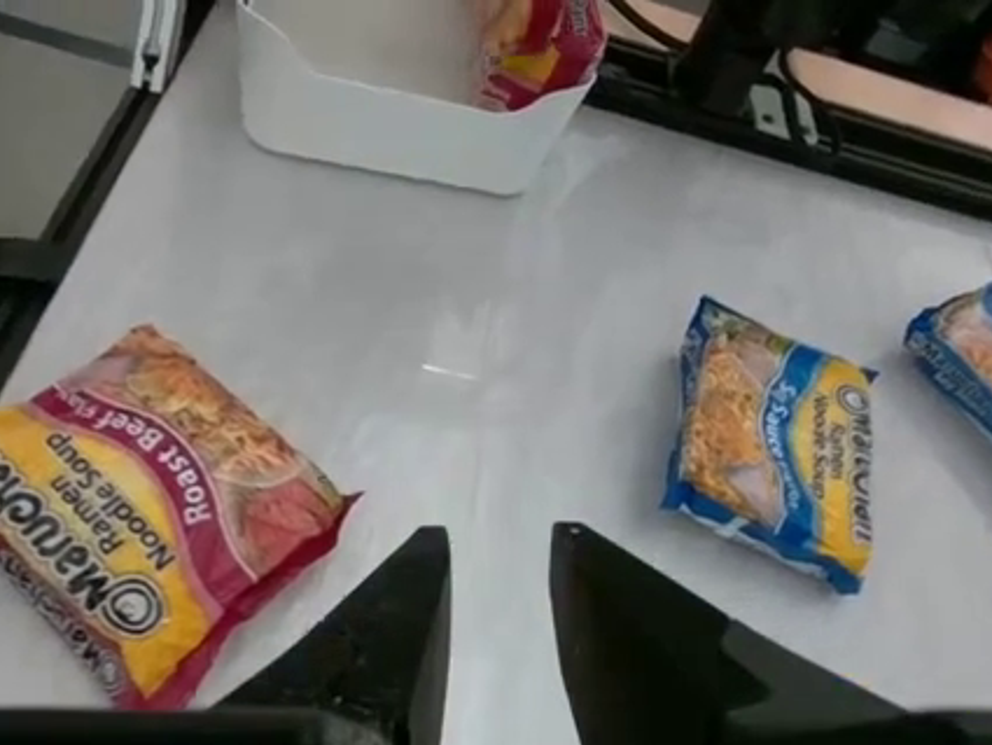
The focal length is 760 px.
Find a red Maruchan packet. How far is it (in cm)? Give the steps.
Location: (148, 505)
Edges: (27, 402), (250, 615)
Size in pixels = sqrt((250 - 27)^2 + (615 - 402)^2) = 308 px
Physical size ≈ 11.6 cm
Depth = focal length * physical size / size in pixels = 760 * 11.6 / 308 = 28.6 cm
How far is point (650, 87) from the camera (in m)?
0.543
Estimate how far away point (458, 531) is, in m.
0.334
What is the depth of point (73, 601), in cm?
24.7
